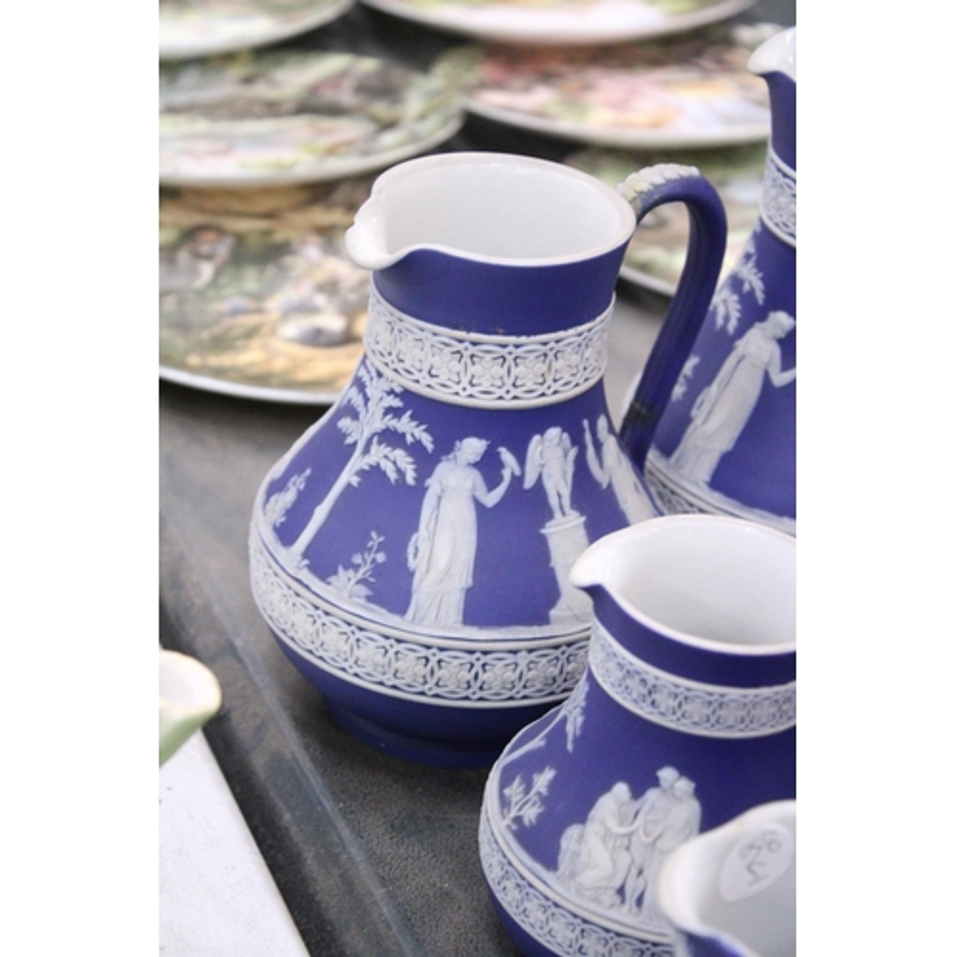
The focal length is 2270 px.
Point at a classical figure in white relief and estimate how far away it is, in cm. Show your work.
Location: (450, 533)
Opposite edges: (425, 623), (479, 439)
Span in the image = sqrt((479 - 425)^2 + (623 - 439)^2) = 192 px
True span: about 5.6 cm
Distance from the camera = focal length * true span / span in the image = 2270 * 5.6 / 192 = 66.2 cm
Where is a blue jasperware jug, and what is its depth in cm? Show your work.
Location: (469, 452)
Opposite edges: (378, 745), (561, 165)
Span in the image = sqrt((561 - 378)^2 + (745 - 165)^2) = 608 px
True span: about 18.1 cm
Distance from the camera = focal length * true span / span in the image = 2270 * 18.1 / 608 = 67.6 cm
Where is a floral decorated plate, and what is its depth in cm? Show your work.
Location: (623, 90)
Opposite edges: (443, 67), (764, 90)
Span in the image = sqrt((764 - 443)^2 + (90 - 67)^2) = 322 px
True span: about 15.8 cm
Distance from the camera = focal length * true span / span in the image = 2270 * 15.8 / 322 = 111.4 cm
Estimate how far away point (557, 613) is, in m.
0.674
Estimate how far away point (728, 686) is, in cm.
59.8
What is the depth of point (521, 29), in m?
1.132
